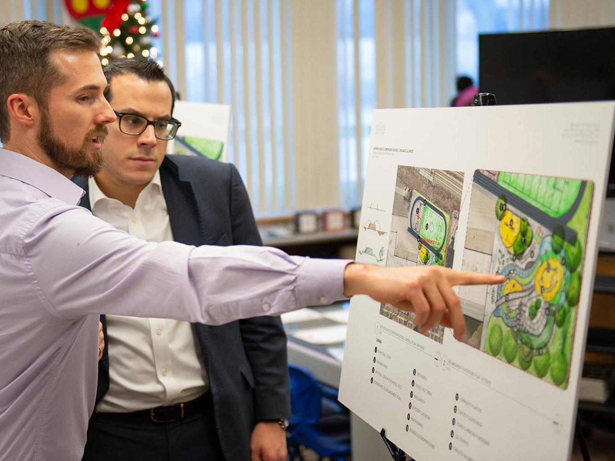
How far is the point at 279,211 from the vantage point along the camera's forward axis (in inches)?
213

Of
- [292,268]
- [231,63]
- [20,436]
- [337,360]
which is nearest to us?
[292,268]

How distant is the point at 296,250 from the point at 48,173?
4.24 metres

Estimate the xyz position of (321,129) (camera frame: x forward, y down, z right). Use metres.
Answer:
(5.43, -0.86, 0.12)

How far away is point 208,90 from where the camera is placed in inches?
196

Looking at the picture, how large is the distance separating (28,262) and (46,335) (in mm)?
149

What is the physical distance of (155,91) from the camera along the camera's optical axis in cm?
173

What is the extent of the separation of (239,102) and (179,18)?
77 centimetres

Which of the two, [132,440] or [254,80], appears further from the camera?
[254,80]

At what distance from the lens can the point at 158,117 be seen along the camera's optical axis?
5.72ft

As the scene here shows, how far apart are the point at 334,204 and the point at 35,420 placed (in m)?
4.45

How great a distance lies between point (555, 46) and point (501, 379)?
2.11 meters

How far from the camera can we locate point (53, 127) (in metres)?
1.18

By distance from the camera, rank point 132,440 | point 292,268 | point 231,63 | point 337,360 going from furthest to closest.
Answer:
point 231,63
point 337,360
point 132,440
point 292,268

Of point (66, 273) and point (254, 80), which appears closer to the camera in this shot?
point (66, 273)

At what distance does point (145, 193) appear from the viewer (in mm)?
1744

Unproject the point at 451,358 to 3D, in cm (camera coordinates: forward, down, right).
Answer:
(124, 25, 28)

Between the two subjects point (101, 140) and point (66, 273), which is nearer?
point (66, 273)

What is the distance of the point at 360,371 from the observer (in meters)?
1.53

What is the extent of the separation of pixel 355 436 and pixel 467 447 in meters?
1.26

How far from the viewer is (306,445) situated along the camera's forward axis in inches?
105

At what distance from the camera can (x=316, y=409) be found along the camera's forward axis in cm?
257

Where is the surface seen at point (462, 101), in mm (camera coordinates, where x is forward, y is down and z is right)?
(5026, -1009, 1213)
